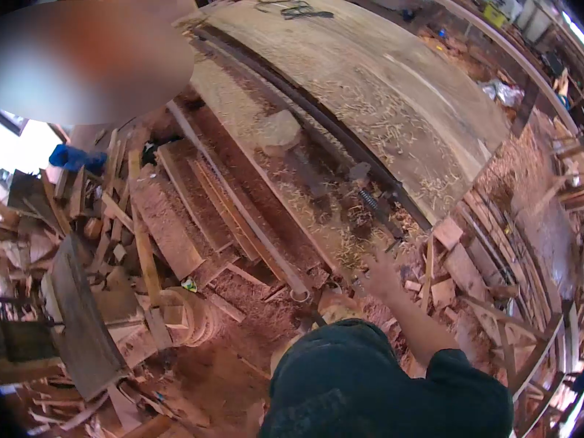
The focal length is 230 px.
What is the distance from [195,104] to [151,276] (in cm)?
129.5

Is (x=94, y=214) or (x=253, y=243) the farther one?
(x=94, y=214)

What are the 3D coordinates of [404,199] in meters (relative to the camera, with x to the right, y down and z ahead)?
(0.313, -0.056, 0.572)

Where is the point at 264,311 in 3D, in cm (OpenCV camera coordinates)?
(-17.0, 56.5, 129.0)

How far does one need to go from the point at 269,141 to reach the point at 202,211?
745 mm

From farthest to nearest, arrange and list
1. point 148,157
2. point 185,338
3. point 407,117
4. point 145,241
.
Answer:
point 148,157 > point 145,241 > point 185,338 > point 407,117

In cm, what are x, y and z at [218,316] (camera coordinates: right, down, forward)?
(-46.0, 59.6, 124.0)

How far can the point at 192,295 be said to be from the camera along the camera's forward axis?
42.61 inches

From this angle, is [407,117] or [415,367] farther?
[407,117]

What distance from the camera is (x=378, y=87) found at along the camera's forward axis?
681 mm

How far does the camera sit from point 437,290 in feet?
4.099

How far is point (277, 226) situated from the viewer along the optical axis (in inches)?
49.37

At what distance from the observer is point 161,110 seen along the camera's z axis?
5.985 ft

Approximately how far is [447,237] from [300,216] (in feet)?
4.106

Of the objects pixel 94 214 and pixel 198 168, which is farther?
pixel 94 214

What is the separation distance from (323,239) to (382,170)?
25.9cm

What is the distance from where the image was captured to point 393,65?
2.373ft

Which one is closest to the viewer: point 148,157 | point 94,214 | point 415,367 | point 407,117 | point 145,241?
point 415,367

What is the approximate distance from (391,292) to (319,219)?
0.289 meters

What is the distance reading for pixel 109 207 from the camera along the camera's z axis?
1413mm

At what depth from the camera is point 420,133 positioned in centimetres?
63.0

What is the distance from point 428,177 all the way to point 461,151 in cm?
22.7

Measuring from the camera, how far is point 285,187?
68.0 centimetres
